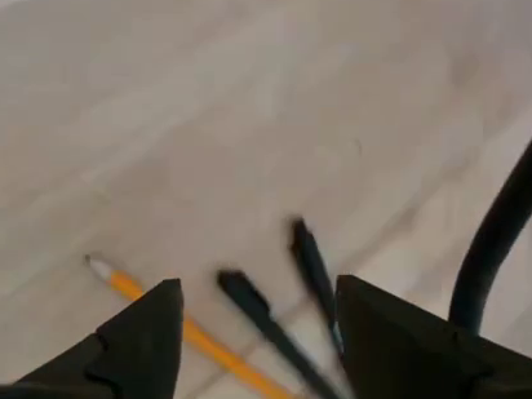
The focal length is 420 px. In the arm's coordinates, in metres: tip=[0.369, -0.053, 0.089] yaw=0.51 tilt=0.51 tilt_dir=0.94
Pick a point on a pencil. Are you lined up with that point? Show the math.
Pencil: pixel (118, 279)
Going straight down, the gripper lands at: (148, 234)
Gap right in the picture ~ -0.014 m
Gap up in the picture ~ -0.019 m
Picture right, in the arm's axes = (cos(yaw), sin(yaw)) = (cos(0.51), sin(0.51)) = (0.873, 0.488)
Picture up, in the arm's axes = (-sin(yaw), cos(yaw)) = (-0.488, 0.873)
Move = gap right * picture right + gap up * picture up = -0.014 * (0.873, 0.488) + (-0.019) * (-0.488, 0.873) = (-0.003, -0.023) m
Target = tip + move = (0.369, -0.053) + (-0.003, -0.023) = (0.366, -0.076) m
Length of the move = sqrt((-0.003)**2 + (-0.023)**2) = 0.023 m
Lined up (within 0.02 m)? 0.023 >= 0.02, so no
